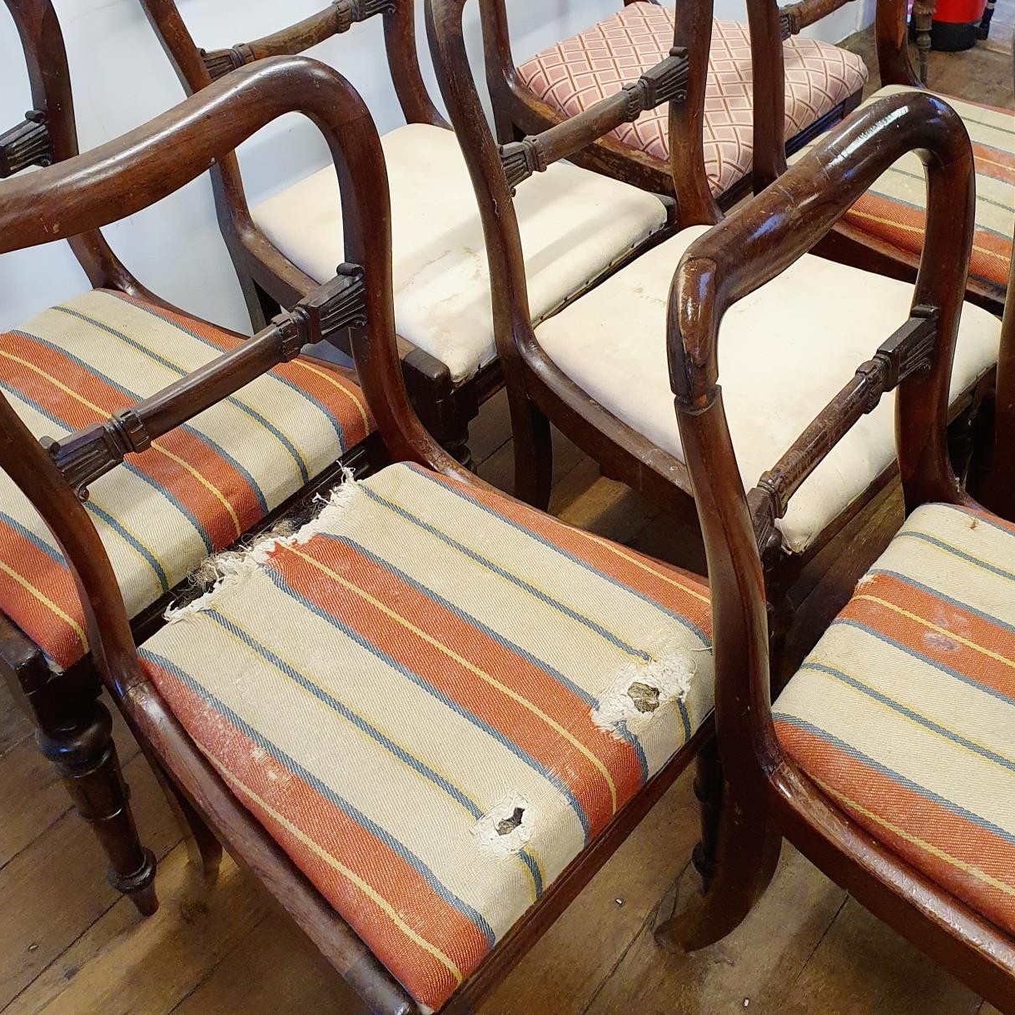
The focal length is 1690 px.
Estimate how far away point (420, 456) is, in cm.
174.7
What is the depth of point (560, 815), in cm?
142.6
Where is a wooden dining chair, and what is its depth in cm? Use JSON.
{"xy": [626, 308], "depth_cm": 187.4}
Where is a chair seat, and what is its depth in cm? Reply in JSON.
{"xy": [756, 365], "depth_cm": 177.1}
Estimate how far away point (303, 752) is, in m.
1.460
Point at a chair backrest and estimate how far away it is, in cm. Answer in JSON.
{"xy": [888, 367], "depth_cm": 151.4}
